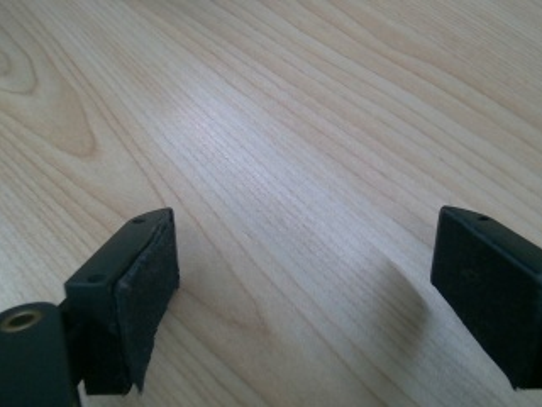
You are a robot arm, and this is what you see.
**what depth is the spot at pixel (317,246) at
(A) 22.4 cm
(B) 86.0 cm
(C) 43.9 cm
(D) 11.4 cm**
(D) 11.4 cm

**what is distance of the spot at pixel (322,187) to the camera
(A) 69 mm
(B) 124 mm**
(B) 124 mm

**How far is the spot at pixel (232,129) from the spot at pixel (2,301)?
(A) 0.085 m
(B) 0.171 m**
(A) 0.085 m

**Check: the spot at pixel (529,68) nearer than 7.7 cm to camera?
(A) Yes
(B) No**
(B) No

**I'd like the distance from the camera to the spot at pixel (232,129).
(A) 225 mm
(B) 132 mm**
(B) 132 mm

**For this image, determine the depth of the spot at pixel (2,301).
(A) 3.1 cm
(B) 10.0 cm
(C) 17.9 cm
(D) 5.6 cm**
(B) 10.0 cm

